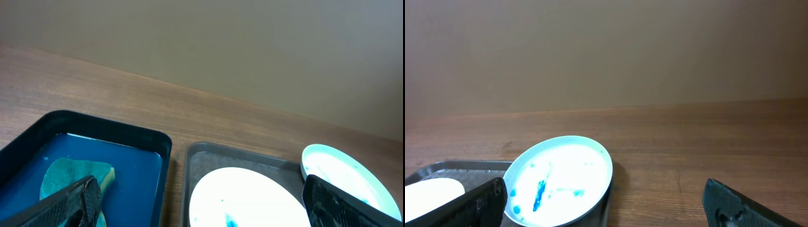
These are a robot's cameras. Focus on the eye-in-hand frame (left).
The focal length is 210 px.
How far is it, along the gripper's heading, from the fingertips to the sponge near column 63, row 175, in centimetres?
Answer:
Around 10.3 centimetres forward.
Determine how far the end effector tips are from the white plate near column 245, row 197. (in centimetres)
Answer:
The white plate near column 245, row 197 is 25.5 centimetres away.
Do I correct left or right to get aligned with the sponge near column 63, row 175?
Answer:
left
